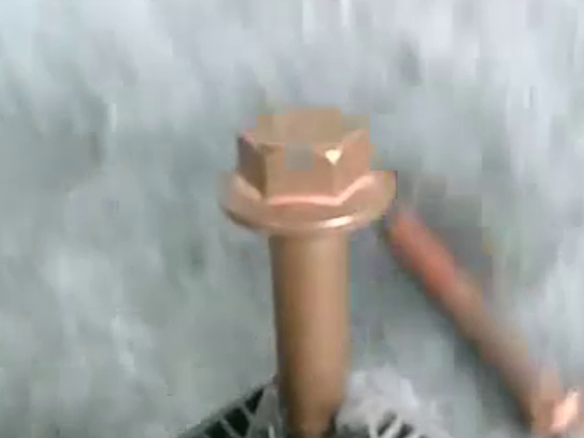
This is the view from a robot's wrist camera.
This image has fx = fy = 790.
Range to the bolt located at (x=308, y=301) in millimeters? 101
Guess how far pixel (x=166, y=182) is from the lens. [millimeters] 228
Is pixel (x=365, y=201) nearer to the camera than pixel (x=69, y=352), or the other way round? pixel (x=365, y=201)
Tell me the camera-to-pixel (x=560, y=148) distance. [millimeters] 228
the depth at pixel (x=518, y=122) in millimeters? 231
